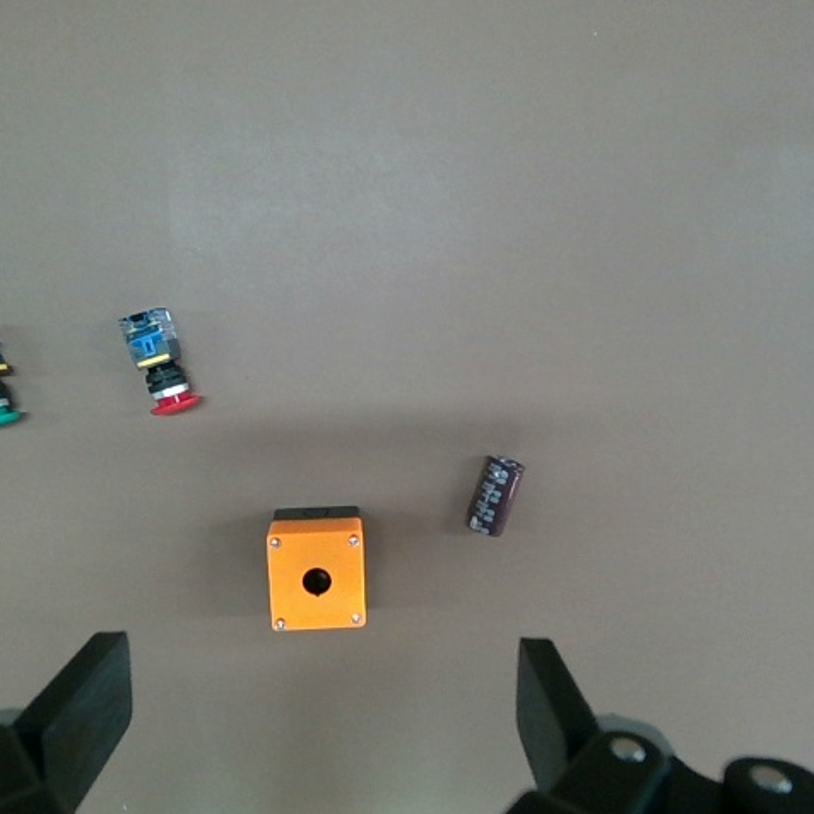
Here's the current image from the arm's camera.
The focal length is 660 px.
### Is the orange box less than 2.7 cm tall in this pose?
no

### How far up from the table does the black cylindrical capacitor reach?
I'd say 2.8 cm.

